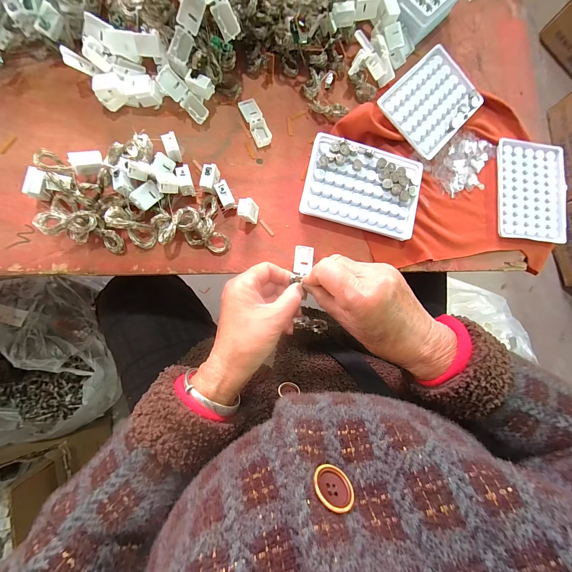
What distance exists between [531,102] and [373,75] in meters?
0.240

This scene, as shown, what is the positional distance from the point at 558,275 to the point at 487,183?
93.9 centimetres

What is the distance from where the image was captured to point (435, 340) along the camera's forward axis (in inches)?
9.06

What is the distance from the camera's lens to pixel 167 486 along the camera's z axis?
204 millimetres

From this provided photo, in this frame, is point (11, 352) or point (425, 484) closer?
point (425, 484)

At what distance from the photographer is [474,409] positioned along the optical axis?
224 mm

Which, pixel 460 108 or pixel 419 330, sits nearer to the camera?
pixel 419 330

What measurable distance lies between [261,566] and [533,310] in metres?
1.169

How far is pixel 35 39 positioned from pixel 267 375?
0.437 m

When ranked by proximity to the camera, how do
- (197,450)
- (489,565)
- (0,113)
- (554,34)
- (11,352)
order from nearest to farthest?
(489,565) → (197,450) → (0,113) → (11,352) → (554,34)

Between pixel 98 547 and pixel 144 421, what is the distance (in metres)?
0.084

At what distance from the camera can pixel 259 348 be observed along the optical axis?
0.221 m

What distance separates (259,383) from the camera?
1.004 ft

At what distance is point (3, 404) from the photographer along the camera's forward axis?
0.667 meters

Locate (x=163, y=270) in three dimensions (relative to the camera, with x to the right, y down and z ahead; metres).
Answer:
(-0.129, -0.017, 0.278)

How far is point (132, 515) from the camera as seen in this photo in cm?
19.2

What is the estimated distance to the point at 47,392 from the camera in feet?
2.114

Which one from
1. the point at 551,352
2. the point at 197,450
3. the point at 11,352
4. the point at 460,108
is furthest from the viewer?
the point at 551,352

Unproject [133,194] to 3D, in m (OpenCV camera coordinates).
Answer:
(-0.146, -0.087, 0.254)

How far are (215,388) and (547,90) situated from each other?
173.4 cm

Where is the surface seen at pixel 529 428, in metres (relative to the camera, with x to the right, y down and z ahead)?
(0.207, 0.121, 0.225)

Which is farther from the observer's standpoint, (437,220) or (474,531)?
(437,220)

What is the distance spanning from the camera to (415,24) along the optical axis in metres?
0.329
